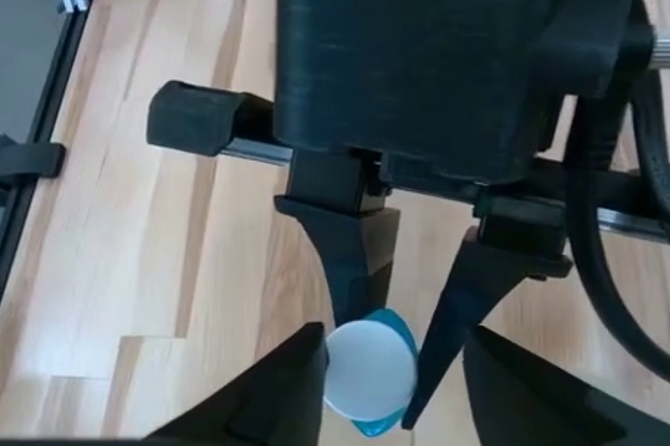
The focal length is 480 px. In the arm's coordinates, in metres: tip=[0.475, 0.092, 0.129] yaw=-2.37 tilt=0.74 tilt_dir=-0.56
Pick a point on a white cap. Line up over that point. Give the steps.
White cap: pixel (370, 371)
Going straight down, the gripper lands at: (395, 343)
Error right in the picture ≈ -0.006 m
Error up in the picture ≈ -0.006 m
Picture right, in the arm's axes = (cos(yaw), sin(yaw)) = (cos(-2.37), sin(-2.37)) = (-0.717, -0.697)
Picture up, in the arm's axes = (-sin(yaw), cos(yaw)) = (0.697, -0.717)
Move = error right × picture right + error up × picture up = -0.006 × (-0.717, -0.697) + (-0.006) × (0.697, -0.717) = (0.000, 0.008) m
New position = tip + move = (0.475, 0.092) + (0.000, 0.008) = (0.475, 0.100) m
Length of the move = √(0.000² + 0.008²) = 0.008 m
Lined up already (within 0.02 m)? 0.008 < 0.02, so yes
